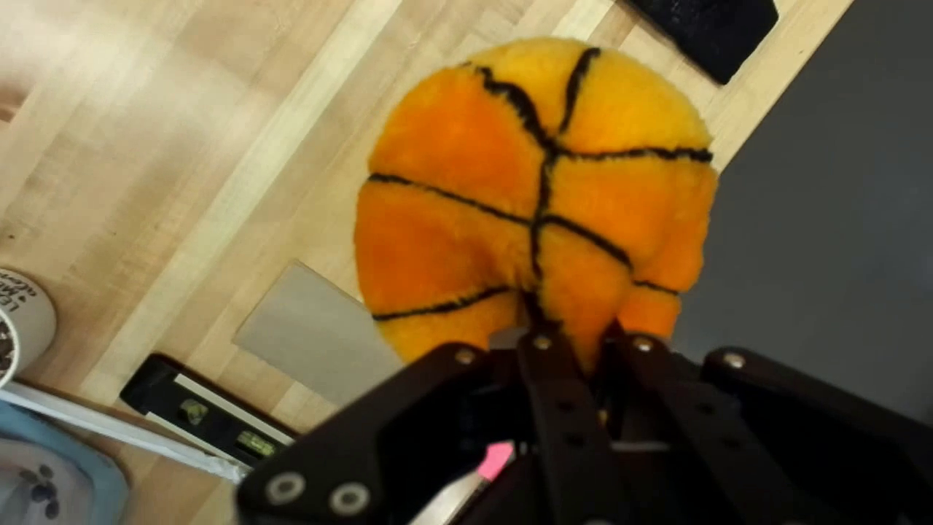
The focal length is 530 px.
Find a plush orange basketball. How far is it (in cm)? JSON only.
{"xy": [539, 188], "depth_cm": 13.8}
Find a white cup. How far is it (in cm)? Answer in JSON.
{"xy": [27, 310], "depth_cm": 35.3}
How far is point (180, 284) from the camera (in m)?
0.403
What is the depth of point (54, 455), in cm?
35.9
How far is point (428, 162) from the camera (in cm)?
15.1
